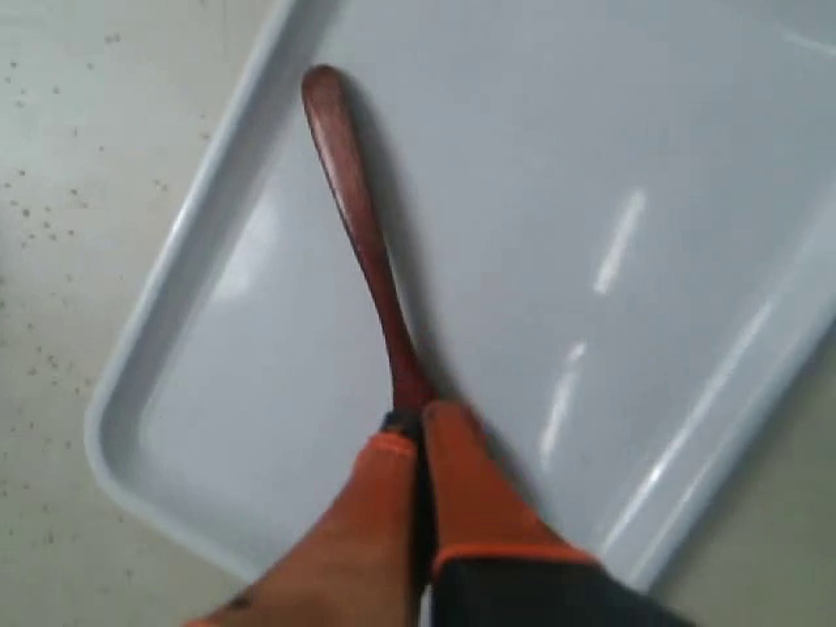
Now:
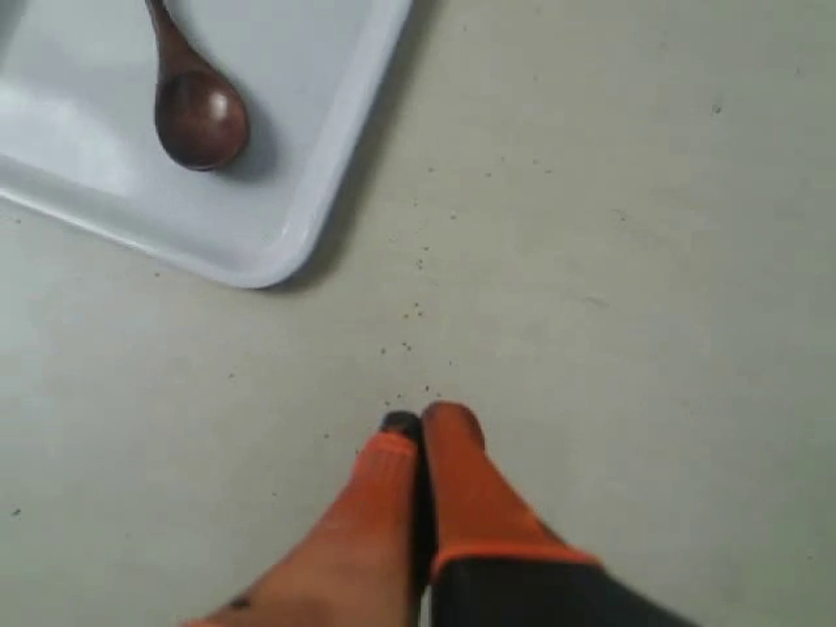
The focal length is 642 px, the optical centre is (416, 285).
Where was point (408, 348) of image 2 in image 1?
out of view
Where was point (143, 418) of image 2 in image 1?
out of view
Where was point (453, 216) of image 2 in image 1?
out of view
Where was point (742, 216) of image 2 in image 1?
out of view
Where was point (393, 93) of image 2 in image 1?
[730, 481]
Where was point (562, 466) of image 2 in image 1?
out of view
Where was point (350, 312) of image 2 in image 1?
out of view
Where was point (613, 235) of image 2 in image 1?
out of view
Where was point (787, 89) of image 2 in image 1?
out of view
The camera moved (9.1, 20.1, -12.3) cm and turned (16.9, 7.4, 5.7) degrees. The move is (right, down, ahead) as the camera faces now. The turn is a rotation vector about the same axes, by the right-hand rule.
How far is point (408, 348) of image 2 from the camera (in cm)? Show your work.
In image 1: out of view, so can't triangulate
Depth ≈ 29.2 cm
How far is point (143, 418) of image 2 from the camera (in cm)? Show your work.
In image 1: out of view, so can't triangulate
Depth ≈ 29.5 cm
